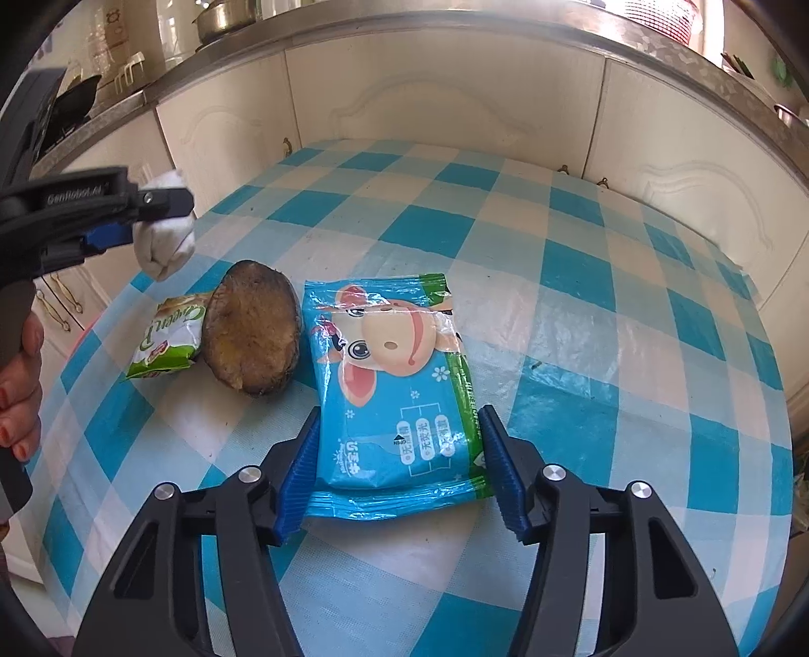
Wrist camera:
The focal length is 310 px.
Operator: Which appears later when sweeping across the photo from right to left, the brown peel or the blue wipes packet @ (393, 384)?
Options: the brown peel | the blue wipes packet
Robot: the brown peel
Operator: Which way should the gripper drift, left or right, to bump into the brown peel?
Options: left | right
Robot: left
